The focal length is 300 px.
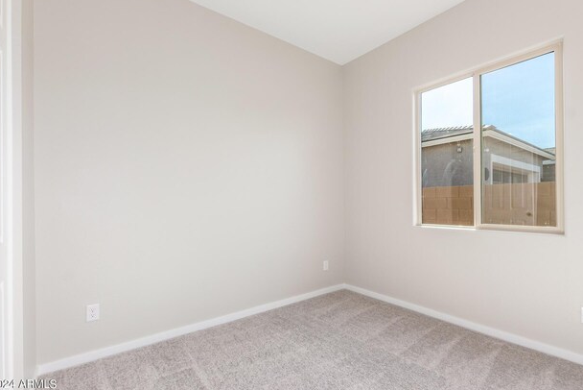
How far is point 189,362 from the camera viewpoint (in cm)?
210

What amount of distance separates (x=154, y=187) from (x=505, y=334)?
303 centimetres

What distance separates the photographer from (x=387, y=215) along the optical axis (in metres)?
3.26

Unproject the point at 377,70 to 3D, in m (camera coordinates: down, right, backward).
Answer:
(-1.40, 0.97, -3.38)

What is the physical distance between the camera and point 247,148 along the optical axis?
2963 millimetres

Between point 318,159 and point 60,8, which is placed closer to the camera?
point 60,8

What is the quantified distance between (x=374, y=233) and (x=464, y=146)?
1288 mm

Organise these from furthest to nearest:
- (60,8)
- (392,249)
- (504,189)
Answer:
(392,249) > (504,189) > (60,8)

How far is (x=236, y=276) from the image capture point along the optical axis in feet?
9.44

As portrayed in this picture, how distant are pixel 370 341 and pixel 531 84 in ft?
7.83

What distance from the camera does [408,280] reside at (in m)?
3.05

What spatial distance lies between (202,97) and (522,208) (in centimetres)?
282

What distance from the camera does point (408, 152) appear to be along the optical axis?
3056 mm

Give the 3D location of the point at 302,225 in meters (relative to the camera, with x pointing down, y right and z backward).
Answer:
(0.34, 0.13, -3.40)

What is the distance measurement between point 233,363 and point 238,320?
74 centimetres

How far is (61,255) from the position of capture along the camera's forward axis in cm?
207

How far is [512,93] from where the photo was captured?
7.99ft

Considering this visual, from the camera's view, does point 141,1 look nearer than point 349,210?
Yes

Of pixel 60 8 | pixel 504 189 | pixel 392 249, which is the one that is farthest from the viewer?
pixel 392 249

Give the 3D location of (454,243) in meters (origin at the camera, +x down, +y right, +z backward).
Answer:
(0.44, 1.48, -2.69)

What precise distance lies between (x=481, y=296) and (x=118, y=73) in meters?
3.40

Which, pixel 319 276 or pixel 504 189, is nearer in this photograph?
pixel 504 189

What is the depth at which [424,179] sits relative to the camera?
3.05 meters
